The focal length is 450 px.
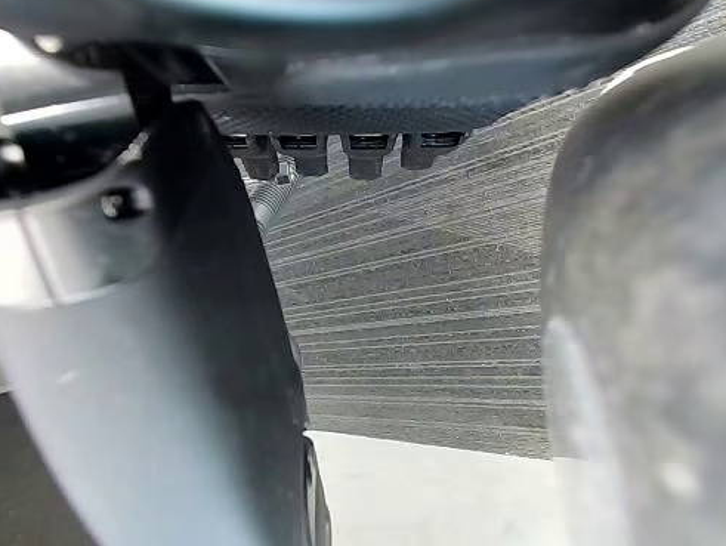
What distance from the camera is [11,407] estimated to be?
0.184 metres

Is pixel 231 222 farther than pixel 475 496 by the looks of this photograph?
No

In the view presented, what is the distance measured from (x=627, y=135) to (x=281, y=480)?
172 mm

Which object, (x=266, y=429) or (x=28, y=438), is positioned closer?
(x=266, y=429)

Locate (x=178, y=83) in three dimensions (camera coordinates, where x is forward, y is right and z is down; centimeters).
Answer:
(6.0, -2.6, -2.6)

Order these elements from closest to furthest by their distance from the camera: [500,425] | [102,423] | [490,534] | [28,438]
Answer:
[102,423], [28,438], [490,534], [500,425]

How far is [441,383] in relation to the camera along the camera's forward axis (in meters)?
0.803

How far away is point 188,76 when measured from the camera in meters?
0.059

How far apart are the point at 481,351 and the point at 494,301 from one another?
9.2 centimetres

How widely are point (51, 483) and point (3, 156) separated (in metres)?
0.200

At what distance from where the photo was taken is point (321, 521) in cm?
8.3

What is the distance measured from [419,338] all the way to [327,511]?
28.37 inches

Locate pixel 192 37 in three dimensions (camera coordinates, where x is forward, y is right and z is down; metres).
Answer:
(0.050, -0.020, -0.027)

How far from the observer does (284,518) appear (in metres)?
0.064

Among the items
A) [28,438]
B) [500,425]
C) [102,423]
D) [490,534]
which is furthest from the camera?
[500,425]

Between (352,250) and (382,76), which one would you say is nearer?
(382,76)

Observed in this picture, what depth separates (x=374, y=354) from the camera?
0.869m

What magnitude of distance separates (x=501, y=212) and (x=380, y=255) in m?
0.226

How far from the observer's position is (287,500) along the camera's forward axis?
0.065 meters

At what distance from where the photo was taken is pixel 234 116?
7.7 centimetres

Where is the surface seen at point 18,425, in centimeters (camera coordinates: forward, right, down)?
(18.5, -14.8, 6.6)

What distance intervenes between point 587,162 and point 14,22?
19.2 cm

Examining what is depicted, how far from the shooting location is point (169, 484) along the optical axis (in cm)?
5.2
